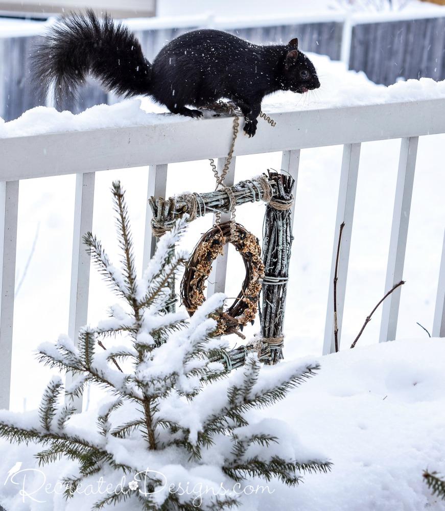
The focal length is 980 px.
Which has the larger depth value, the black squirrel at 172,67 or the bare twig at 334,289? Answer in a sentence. Seen from the camera, of the black squirrel at 172,67 and the bare twig at 334,289 the further one is the bare twig.
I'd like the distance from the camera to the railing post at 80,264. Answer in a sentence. The railing post at 80,264 appears at a camera distance of 136.8 centimeters.
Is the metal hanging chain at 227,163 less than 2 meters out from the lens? yes
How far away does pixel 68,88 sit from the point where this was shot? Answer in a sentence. In this image, the depth of pixel 68,88 is roughly 133.4 centimeters.
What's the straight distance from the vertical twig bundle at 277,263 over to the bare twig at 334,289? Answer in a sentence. The distance of the vertical twig bundle at 277,263 from the bare twig at 334,289 is about 15.2 centimeters.
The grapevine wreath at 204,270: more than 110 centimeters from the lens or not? yes
